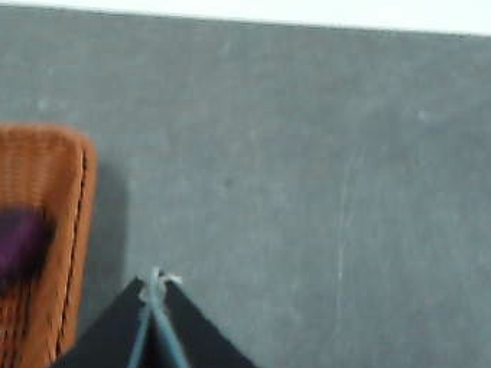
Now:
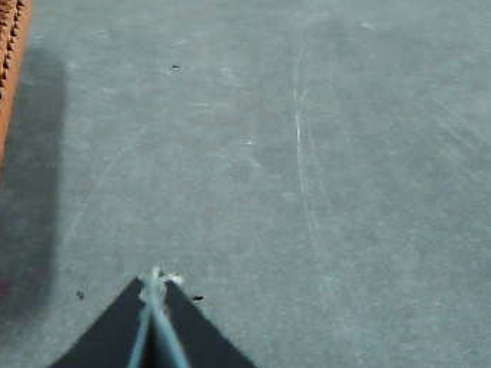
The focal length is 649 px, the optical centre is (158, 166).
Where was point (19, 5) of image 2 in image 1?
[85, 162]
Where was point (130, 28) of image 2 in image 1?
[188, 129]
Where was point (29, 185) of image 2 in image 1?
hidden
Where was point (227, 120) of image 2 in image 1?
[273, 256]
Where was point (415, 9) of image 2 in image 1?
[475, 88]
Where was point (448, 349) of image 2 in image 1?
out of view
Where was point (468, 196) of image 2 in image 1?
out of view
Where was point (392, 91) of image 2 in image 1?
[437, 214]
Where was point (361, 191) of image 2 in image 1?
[393, 352]
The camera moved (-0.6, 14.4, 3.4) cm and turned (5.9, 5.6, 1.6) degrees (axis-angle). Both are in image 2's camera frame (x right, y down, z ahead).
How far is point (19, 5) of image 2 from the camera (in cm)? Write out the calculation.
Same point in image 1: (85, 162)
Lens distortion: small
With the camera's turn undone = (85, 162) rotated by (-5.9, -5.6, -1.6) degrees = (20, 233)
Disparity in y = 233 - 5 = 228 px
Pixels from centre = 233 - 166 = 67 px
Depth = (focal length * move down - pixels from centre * move ahead) / disparity = (649 * 14.4 - 67 * 3.4) / 228 = (9345.6 - 227.8) / 228 = 9117.8 / 228 = 40.0 cm
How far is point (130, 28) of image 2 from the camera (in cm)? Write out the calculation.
Same point in image 1: (188, 129)
Lens distortion: small
With the camera's turn undone = (188, 129) rotated by (-5.9, -5.6, -1.6) degrees = (124, 196)
Disparity in y = 196 - 28 = 168 px
Pixels from centre = 196 - 166 = 30 px
Depth = (focal length * move down - pixels from centre * move ahead) / disparity = (649 * 14.4 - 30 * 3.4) / 168 = (9345.6 - 102) / 168 = 9243.6 / 168 = 55.0 cm
